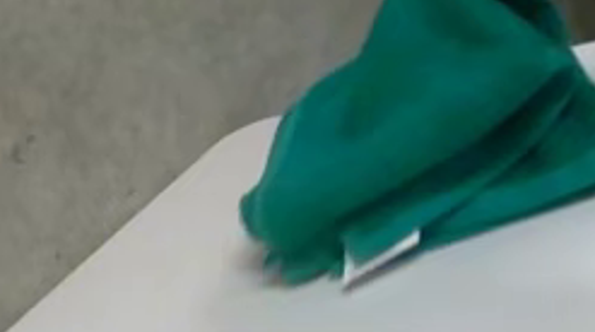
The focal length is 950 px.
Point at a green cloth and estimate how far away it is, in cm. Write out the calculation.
Position in the image: (466, 123)
Edge pixels: (273, 152), (570, 47)
Size in pixels = √((570 - 273)² + (152 - 47)²) = 315 px
Real size ≈ 18.7 cm
Distance = focal length × real size / size in pixels = 950 × 18.7 / 315 = 56.4 cm
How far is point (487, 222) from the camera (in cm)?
52.8
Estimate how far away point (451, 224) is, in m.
0.536
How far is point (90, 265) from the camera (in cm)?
76.5
